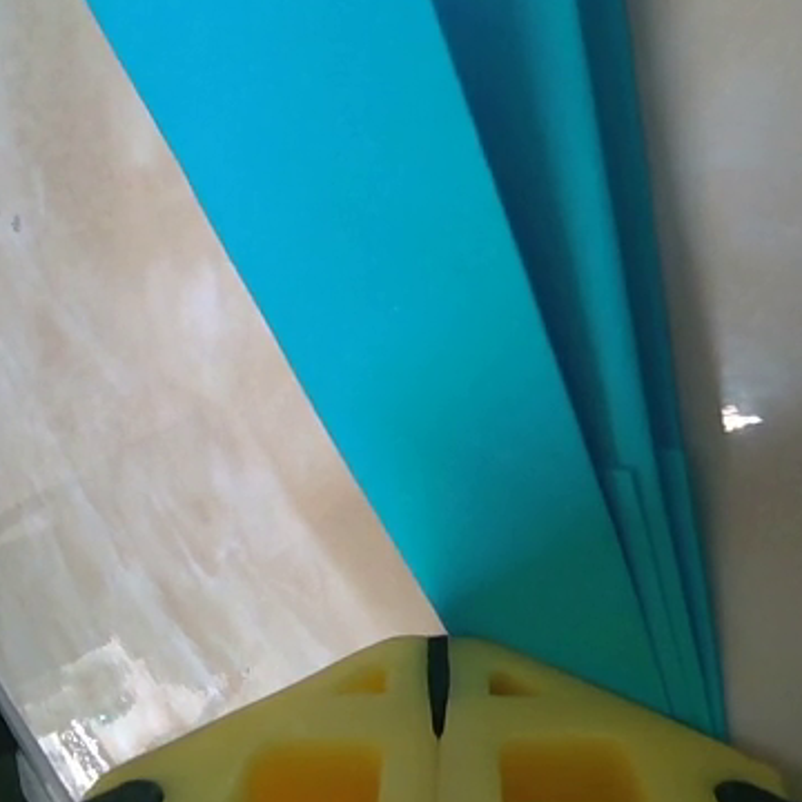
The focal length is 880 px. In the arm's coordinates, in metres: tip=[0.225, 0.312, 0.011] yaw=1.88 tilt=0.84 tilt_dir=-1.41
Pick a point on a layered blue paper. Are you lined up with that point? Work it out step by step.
Layered blue paper: pixel (272, 32)
Spot straight below the gripper: (466, 672)
Gap right in the picture ≈ -0.006 m
Gap up in the picture ≈ 0.066 m
Picture right, in the arm's axes = (cos(yaw), sin(yaw)) = (cos(1.88), sin(1.88)) = (-0.304, 0.953)
Picture up, in the arm's axes = (-sin(yaw), cos(yaw)) = (-0.953, -0.304)
Move = gap right · picture right + gap up · picture up = -0.006 · (-0.304, 0.953) + 0.066 · (-0.953, -0.304) = (-0.061, -0.026) m
Goal = tip + move = (0.225, 0.312) + (-0.061, -0.026) = (0.164, 0.286) m
Length of the move = √((-0.061)² + (-0.026)²) = 0.066 m
Lined up (within 0.02 m)? 0.066 ≥ 0.02, so no
